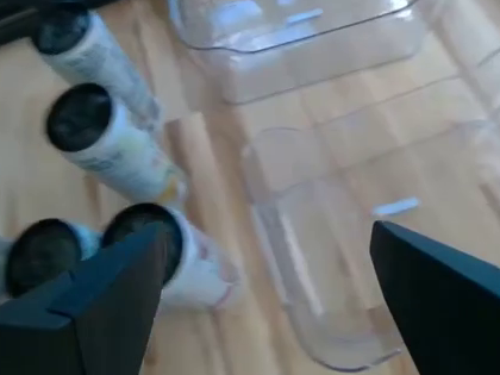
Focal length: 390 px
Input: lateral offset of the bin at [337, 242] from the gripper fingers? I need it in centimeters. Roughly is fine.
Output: Best guess: 8 centimeters right.
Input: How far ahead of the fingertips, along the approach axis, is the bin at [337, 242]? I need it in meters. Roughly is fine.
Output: About 0.21 meters.
